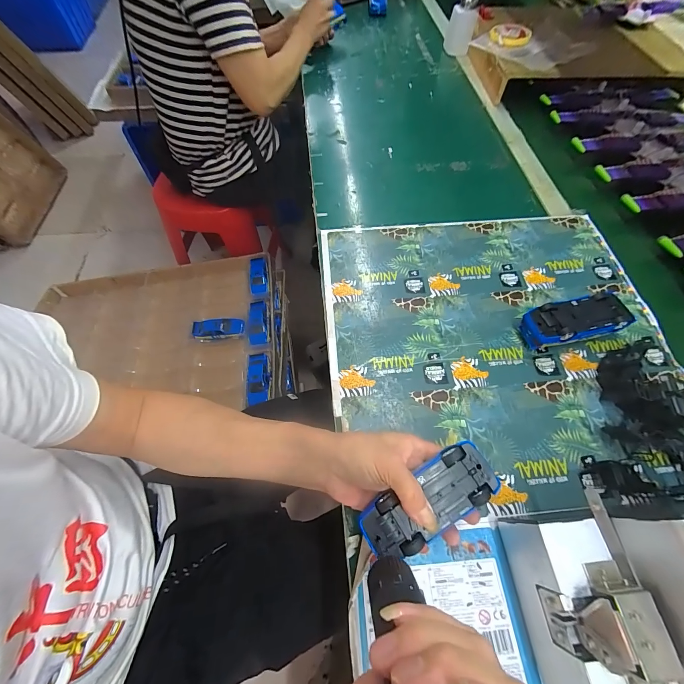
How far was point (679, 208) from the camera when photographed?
19.97 inches

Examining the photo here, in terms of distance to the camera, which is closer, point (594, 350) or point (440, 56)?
point (594, 350)

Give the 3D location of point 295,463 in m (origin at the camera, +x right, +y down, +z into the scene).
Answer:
(-0.046, 0.119, 0.306)

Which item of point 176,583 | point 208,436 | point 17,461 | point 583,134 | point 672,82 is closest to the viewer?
point 17,461

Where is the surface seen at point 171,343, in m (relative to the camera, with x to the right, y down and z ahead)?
(-0.453, 0.004, 0.827)

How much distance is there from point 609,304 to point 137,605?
0.65 meters

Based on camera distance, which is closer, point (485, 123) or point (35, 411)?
point (35, 411)

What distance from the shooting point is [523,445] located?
35.9 cm

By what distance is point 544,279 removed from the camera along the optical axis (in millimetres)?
472

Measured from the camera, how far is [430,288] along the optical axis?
463 millimetres

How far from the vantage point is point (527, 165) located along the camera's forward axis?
59.3 centimetres

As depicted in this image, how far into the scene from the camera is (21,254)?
4.912ft

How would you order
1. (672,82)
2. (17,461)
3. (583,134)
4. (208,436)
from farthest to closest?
(672,82) → (583,134) → (208,436) → (17,461)

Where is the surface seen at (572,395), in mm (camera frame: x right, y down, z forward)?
(286, 67, 387)

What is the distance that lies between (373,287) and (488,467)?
0.28m

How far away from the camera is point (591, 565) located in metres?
0.24

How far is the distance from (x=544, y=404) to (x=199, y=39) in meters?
0.89

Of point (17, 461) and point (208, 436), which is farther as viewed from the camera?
point (208, 436)

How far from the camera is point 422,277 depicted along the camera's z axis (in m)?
0.47

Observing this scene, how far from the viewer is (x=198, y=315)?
0.88 metres

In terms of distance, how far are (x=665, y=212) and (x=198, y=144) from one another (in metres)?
0.96

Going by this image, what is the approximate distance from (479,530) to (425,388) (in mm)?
157

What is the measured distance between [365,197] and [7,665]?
0.66 meters
